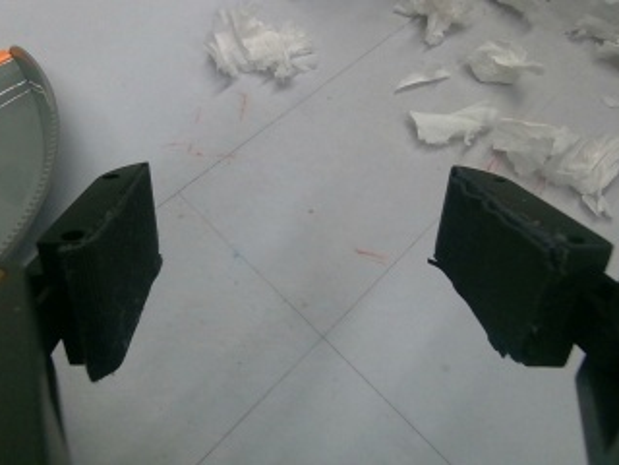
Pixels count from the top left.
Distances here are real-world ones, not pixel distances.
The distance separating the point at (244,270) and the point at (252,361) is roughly 38 millimetres.
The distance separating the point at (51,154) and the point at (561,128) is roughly 239 millimetres.
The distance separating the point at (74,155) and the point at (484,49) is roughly 222 millimetres.
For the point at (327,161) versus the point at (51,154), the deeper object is the point at (327,161).
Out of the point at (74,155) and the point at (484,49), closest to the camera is the point at (74,155).
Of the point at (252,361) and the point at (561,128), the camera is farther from the point at (561,128).
